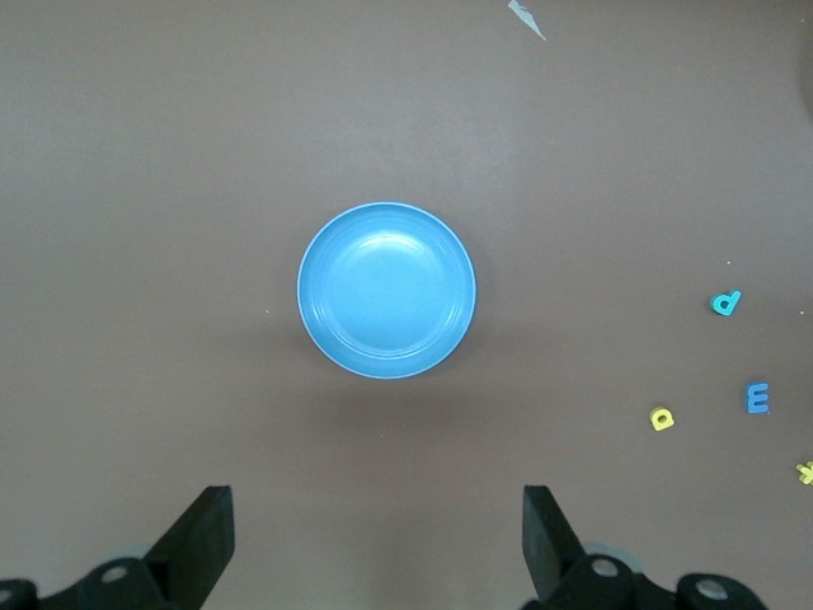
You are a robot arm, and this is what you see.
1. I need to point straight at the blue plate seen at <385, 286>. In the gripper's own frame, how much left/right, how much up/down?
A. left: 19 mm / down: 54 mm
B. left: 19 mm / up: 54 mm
B.
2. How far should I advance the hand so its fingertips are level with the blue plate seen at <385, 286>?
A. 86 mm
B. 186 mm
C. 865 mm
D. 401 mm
D.
